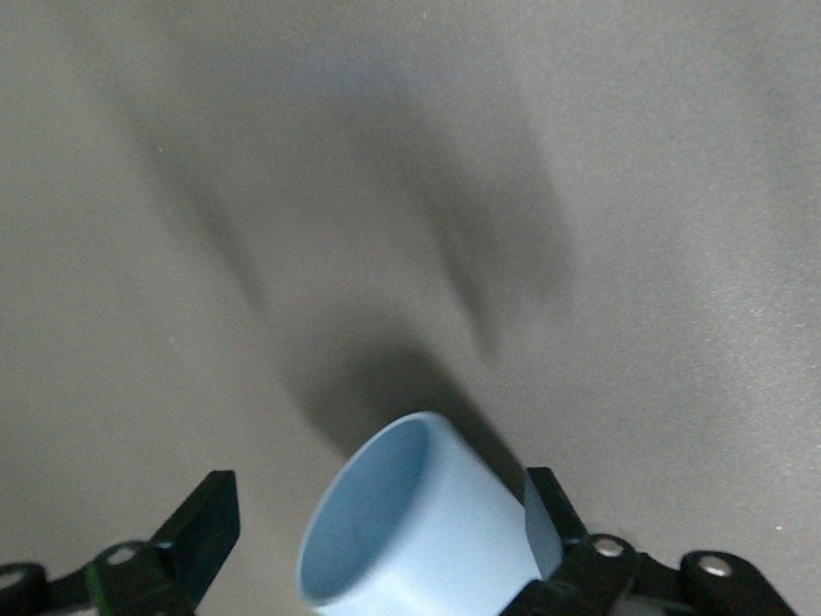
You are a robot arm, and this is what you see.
distance from fingertips to the cup at (x=414, y=533): 18 mm
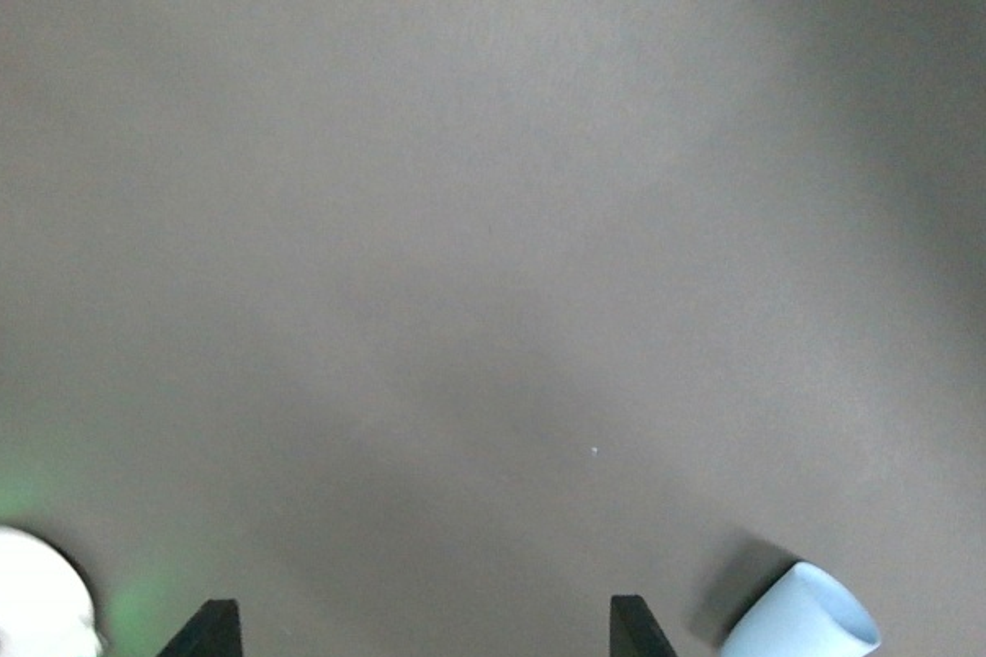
distance from fingertips to the cup at (x=806, y=630): 443 mm
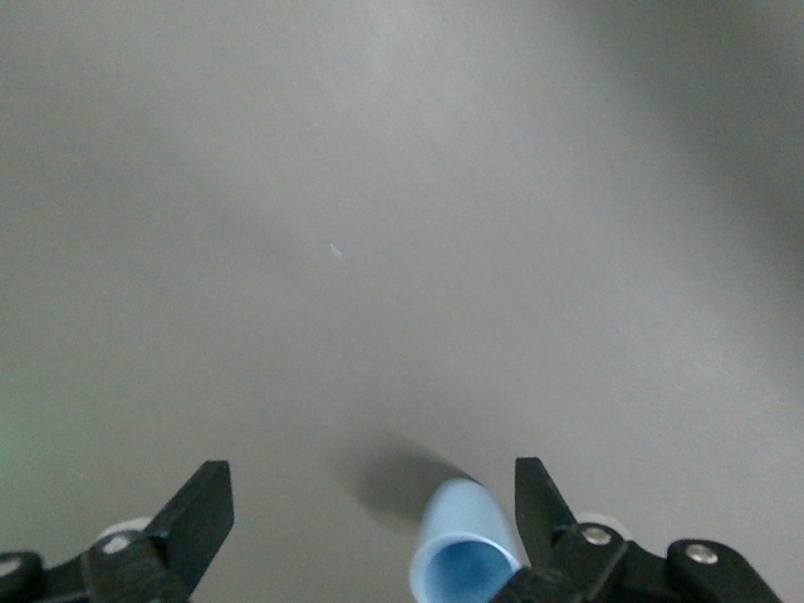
distance from fingertips to the cup at (x=481, y=534): 207 mm
